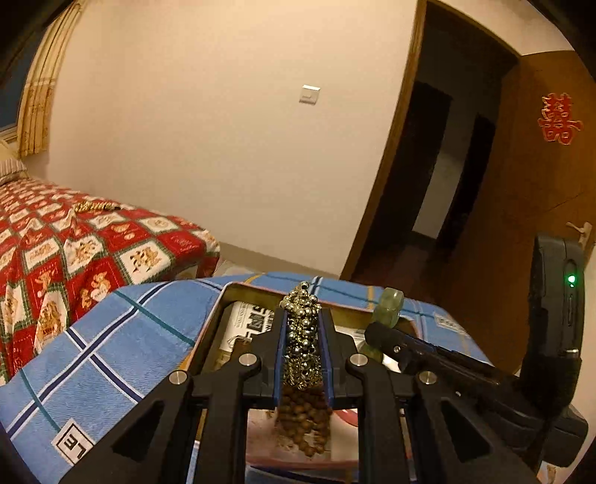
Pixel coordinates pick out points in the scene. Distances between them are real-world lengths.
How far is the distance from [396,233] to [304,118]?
2.272 metres

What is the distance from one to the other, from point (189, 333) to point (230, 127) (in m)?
1.198

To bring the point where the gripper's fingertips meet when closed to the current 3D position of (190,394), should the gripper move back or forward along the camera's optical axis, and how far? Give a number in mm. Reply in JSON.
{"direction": "back", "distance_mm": 70}

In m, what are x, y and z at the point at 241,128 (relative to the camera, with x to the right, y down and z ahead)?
(-0.315, -0.690, 1.064)

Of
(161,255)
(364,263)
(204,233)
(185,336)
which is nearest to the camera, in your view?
(185,336)

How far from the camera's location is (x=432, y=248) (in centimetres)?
285.7

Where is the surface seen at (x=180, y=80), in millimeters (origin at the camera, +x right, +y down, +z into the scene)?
(-714, -1054, 923)

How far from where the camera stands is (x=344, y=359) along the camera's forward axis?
0.264 ft

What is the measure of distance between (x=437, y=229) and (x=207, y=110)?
9.909ft

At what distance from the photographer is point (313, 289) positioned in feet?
0.984

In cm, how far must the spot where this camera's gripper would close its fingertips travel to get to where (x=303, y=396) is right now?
8.1

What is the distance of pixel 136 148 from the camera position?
3.722 ft

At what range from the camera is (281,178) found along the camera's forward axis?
3.870ft

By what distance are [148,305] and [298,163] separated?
42.94 inches

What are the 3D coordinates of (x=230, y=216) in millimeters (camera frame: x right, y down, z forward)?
(-417, -240, 1311)

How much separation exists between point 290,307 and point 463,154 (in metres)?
3.288

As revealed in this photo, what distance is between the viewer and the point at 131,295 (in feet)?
0.642

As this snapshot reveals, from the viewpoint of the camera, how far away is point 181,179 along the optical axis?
1.223 metres

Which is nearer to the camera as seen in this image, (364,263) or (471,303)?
(471,303)

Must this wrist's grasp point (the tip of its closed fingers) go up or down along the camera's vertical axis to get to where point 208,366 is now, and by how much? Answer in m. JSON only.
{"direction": "down", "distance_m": 0.060}

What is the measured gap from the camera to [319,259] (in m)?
1.386

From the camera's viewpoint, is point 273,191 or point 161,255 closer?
point 161,255

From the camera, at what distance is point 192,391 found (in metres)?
0.063

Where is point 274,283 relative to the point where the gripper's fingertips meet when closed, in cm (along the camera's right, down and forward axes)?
(-3.3, 0.0, 16.5)

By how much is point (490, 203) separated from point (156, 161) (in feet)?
7.108

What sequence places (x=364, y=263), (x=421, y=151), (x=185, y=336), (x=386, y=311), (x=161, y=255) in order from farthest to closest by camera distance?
(x=421, y=151) > (x=364, y=263) > (x=161, y=255) > (x=185, y=336) > (x=386, y=311)

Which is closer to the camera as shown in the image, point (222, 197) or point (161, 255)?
point (161, 255)
